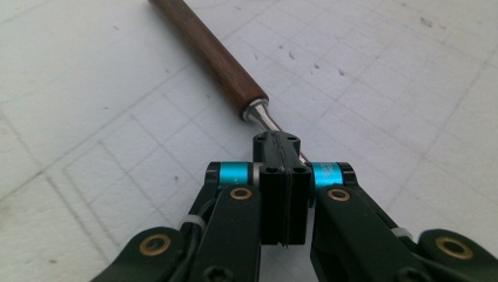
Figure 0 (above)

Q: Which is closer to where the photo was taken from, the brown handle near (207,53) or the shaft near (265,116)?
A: In this photo, of the brown handle near (207,53) and the shaft near (265,116), the one closer to the camera is the shaft.
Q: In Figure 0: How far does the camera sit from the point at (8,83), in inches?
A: The camera is separated from the point at (8,83) by 5.7 inches.
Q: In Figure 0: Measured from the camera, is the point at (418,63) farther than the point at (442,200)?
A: yes
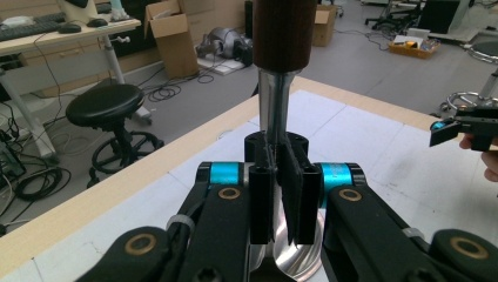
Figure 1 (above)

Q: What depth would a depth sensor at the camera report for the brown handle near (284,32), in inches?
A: The image puts the brown handle near (284,32) at a depth of 3.2 inches.
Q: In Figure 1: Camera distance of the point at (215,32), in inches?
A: The estimated depth of the point at (215,32) from the camera is 99.3 inches.
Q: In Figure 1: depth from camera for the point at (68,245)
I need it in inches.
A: The point at (68,245) appears at a camera distance of 12.9 inches.
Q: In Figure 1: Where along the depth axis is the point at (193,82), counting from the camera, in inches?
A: The distance between the lens and the point at (193,82) is 88.2 inches.
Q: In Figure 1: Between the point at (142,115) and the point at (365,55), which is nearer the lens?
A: When the point at (365,55) and the point at (142,115) are compared by distance to the camera, the closer is the point at (142,115).
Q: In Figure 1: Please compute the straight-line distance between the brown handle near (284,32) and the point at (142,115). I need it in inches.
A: The real-world distance between the brown handle near (284,32) and the point at (142,115) is approximately 70.4 inches.
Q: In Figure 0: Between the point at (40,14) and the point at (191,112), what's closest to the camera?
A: Between the point at (191,112) and the point at (40,14), the nearer to the camera turns out to be the point at (191,112).
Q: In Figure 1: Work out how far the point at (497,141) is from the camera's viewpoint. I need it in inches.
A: Measured from the camera, the point at (497,141) is 12.4 inches away.
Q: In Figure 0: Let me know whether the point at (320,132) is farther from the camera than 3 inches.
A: yes
